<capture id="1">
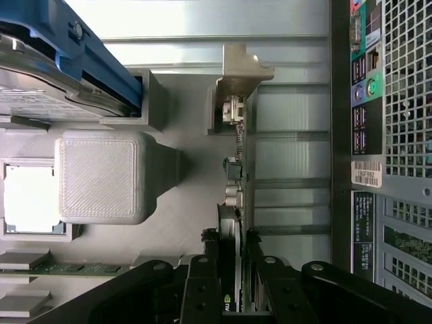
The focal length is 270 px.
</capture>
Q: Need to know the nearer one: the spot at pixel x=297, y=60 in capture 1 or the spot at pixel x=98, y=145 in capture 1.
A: spot at pixel x=98, y=145 in capture 1
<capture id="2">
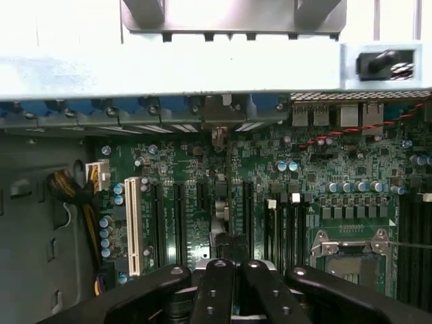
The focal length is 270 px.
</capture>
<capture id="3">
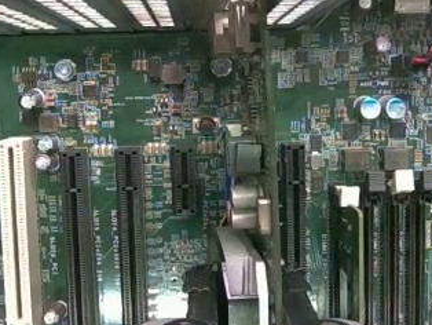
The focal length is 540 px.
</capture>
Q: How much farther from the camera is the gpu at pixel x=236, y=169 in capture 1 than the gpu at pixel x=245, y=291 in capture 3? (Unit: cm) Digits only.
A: 2.1
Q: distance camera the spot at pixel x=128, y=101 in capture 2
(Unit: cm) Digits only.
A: 11.7
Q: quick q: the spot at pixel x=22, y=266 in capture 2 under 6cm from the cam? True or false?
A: false
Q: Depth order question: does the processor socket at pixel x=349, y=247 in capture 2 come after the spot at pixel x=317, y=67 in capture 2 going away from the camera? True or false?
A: true
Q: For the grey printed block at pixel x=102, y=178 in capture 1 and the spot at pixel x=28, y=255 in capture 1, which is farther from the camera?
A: spot at pixel x=28, y=255 in capture 1
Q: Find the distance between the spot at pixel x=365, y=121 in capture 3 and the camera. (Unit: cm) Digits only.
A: 20.8
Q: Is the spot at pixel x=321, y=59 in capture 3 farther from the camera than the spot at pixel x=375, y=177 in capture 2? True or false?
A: false
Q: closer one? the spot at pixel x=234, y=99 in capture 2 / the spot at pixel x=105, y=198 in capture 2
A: spot at pixel x=234, y=99 in capture 2
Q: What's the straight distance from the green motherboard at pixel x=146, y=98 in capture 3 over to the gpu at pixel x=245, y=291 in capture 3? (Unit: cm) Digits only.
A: 9.8
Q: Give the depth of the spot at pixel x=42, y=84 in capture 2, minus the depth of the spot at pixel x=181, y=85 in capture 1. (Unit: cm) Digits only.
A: -13.3
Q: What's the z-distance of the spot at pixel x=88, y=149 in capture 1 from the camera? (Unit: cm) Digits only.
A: 8.0
